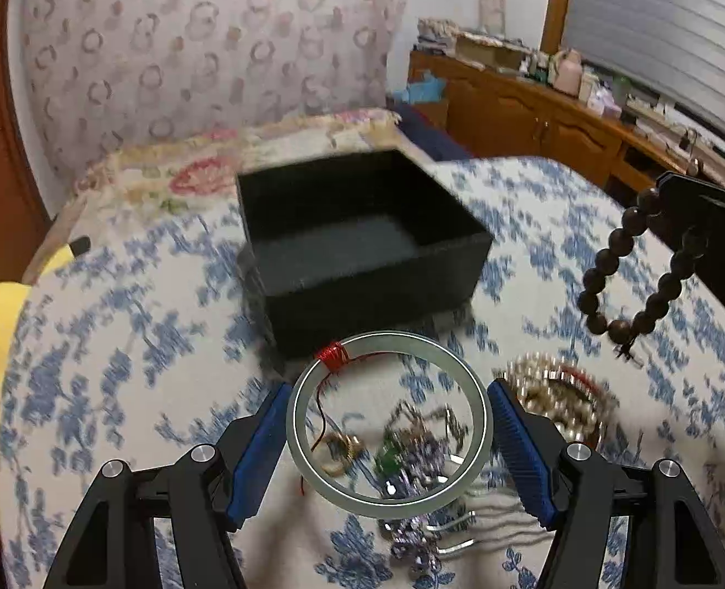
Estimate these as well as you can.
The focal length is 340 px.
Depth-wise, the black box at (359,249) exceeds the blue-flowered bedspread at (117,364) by 7.6 cm.
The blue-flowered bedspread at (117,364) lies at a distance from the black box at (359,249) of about 19.2 cm.
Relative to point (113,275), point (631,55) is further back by 71.2 cm.
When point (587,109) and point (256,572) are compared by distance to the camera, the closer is point (256,572).
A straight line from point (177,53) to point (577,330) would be 206.3 cm long.
